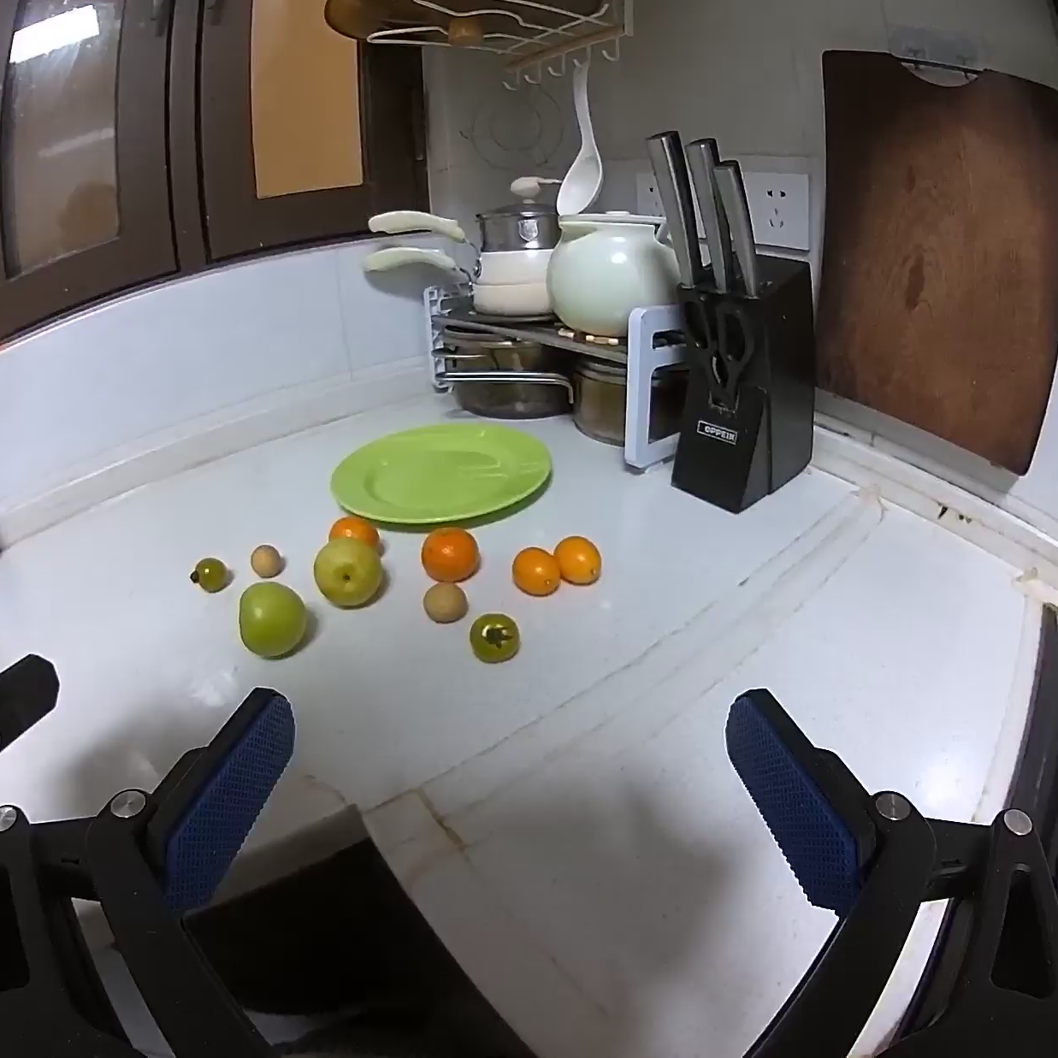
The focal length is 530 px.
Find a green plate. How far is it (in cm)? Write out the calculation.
Location: (439, 473)
Edges: (331, 488), (550, 459)
Apparent size = √((550 - 331)² + (488 - 459)²) = 221 px
Physical size ≈ 21.7 cm
Distance from the camera = focal length · physical size / apparent size = 530 · 21.7 / 221 = 52.0 cm
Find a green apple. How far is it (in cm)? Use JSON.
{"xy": [348, 569], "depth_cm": 34.8}
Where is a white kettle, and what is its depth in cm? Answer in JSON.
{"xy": [614, 264], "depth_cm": 44.8}
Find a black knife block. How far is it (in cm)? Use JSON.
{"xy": [742, 446], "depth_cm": 42.9}
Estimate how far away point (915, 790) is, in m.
0.203
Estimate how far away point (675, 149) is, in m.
0.308
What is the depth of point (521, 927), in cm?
17.9
